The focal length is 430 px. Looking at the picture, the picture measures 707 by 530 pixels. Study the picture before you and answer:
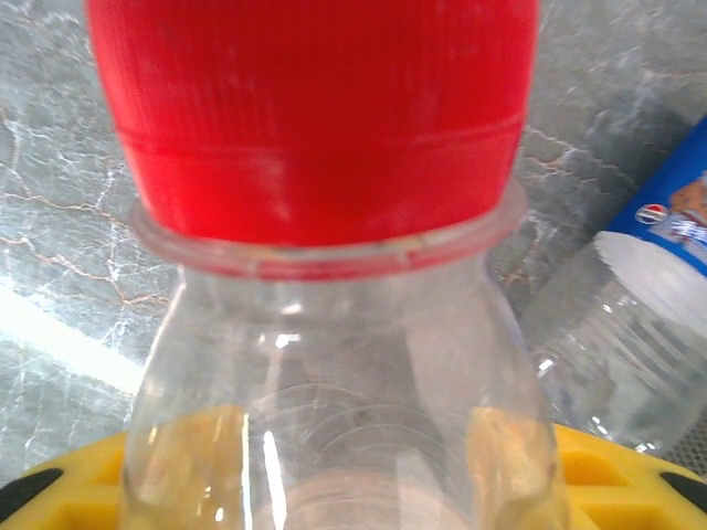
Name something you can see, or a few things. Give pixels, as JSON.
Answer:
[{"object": "clear red-capped bottle", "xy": [315, 331]}]

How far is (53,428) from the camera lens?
0.470 feet

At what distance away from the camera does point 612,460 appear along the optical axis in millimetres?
67

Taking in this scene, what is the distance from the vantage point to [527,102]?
0.159 meters

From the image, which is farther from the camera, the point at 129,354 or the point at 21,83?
the point at 129,354

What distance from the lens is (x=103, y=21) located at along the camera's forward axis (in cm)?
11.7

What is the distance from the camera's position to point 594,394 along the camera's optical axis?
14.6 cm

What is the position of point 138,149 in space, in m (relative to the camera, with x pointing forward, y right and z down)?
(0.130, -0.067, -0.034)

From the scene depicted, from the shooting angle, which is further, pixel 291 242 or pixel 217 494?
pixel 291 242

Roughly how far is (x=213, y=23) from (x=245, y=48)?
0.035 ft

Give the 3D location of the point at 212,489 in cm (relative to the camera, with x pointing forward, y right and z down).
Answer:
(6.9, -2.3, 3.7)

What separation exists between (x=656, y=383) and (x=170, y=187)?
0.564ft

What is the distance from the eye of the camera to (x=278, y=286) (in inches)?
5.75

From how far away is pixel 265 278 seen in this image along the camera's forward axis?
14.5 centimetres

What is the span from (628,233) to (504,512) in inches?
4.61

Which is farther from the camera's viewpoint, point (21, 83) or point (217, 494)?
point (21, 83)

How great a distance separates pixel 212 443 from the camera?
0.237ft

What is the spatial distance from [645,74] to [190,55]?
0.170 meters
